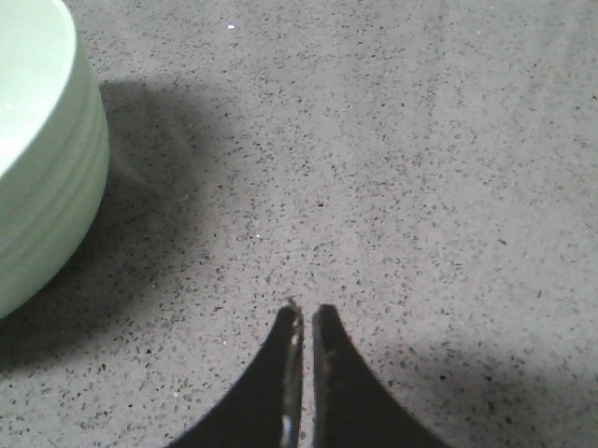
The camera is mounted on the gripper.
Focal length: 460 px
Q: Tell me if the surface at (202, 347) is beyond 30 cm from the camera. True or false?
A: false
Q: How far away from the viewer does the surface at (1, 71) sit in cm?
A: 26.5
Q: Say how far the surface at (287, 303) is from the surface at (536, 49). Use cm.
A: 22.5
